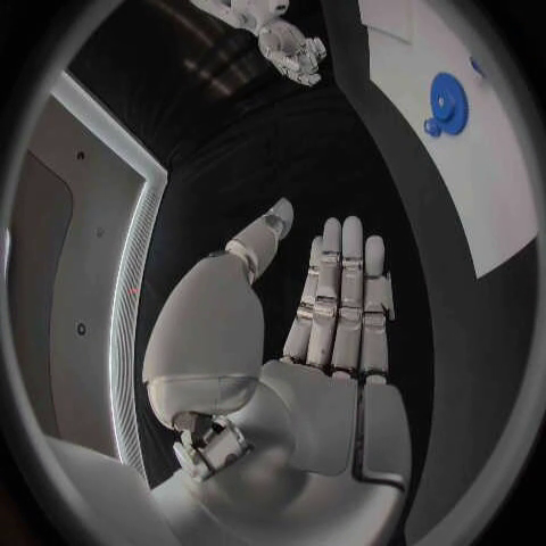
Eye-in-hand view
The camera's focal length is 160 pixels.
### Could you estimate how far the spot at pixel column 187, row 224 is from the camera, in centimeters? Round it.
95 centimeters

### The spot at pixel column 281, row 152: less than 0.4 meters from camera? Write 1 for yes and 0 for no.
0

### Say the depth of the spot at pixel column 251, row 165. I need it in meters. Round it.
0.84 meters

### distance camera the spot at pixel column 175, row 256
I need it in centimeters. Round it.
92 centimeters

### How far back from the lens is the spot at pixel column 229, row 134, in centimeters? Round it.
102 centimeters

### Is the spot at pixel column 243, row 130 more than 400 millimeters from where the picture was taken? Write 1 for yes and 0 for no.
1

